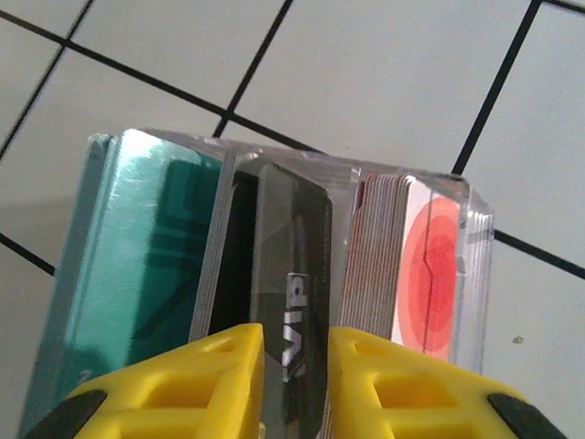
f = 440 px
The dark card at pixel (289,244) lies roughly four centimetres from the fingertips.
